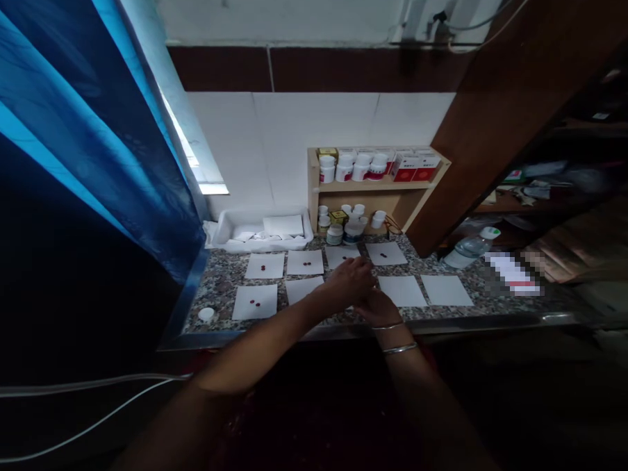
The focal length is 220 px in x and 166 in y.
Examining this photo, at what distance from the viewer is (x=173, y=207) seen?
24.72 inches

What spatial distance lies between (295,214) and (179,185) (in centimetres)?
32.1

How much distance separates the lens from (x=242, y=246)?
0.609m

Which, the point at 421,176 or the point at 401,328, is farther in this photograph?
the point at 421,176

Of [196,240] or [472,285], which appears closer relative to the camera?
[472,285]

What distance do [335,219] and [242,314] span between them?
39.5 cm

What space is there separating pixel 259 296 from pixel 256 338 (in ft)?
0.811

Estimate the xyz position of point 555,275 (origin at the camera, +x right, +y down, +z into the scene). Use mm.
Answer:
(580, 128, 530)

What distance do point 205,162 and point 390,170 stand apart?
0.503 metres

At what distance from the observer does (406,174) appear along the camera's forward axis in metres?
0.508

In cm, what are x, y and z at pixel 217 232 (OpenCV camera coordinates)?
(-26.6, -1.1, 60.4)

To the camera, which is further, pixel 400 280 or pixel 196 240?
pixel 196 240

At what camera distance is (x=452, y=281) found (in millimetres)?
560

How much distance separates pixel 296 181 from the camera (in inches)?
24.42

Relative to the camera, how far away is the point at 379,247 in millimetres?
650

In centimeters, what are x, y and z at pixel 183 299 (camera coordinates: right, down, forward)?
(-31.0, 20.4, 51.7)

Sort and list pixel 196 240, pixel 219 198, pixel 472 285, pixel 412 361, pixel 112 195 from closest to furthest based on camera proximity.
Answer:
pixel 412 361 → pixel 112 195 → pixel 472 285 → pixel 219 198 → pixel 196 240

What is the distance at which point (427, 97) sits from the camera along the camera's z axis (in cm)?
45.7

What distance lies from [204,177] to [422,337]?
0.948 meters

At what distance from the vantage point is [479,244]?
51.4cm

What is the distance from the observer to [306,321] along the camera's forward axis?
29.6 cm

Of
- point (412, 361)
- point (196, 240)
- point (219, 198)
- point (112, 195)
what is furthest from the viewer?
point (196, 240)

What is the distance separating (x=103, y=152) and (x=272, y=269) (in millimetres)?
477
